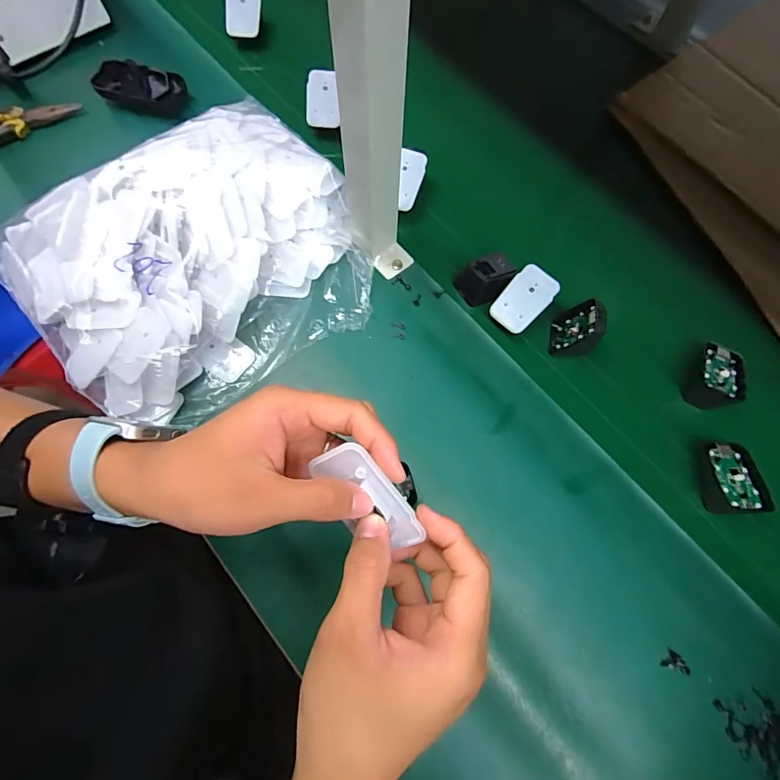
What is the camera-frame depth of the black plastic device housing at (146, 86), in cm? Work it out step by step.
Opposite edges: (93, 76), (188, 104)
Actual size across the line of sight ≈ 12.7 cm
Size in pixels = sqrt((188 - 93)^2 + (104 - 76)^2) = 99 px
Focal length ≈ 430 px
Distance from the camera = focal length * actual size / size in pixels = 430 * 12.7 / 99 = 55.2 cm
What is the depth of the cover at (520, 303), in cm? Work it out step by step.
Opposite edges: (545, 272), (501, 326)
Actual size across the line of sight ≈ 7.4 cm
Size in pixels = sqrt((545 - 501)^2 + (326 - 272)^2) = 70 px
Distance from the camera = focal length * actual size / size in pixels = 430 * 7.4 / 70 = 45.5 cm
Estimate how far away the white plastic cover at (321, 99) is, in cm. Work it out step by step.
Opposite edges: (323, 70), (322, 129)
Actual size across the line of sight ≈ 7.3 cm
Size in pixels = sqrt((323 - 322)^2 + (129 - 70)^2) = 59 px
Distance from the camera = focal length * actual size / size in pixels = 430 * 7.3 / 59 = 53.2 cm
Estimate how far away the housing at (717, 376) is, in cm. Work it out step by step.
Opposite edges: (712, 342), (712, 409)
Actual size across the line of sight ≈ 7.1 cm
Size in pixels = 409 - 342 = 67 px
Distance from the camera = focal length * actual size / size in pixels = 430 * 7.1 / 67 = 45.6 cm
